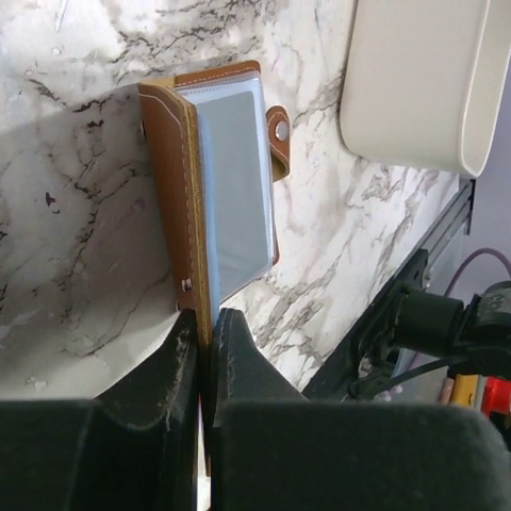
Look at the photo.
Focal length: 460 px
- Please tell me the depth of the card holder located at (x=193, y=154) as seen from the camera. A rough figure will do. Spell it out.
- eleven centimetres
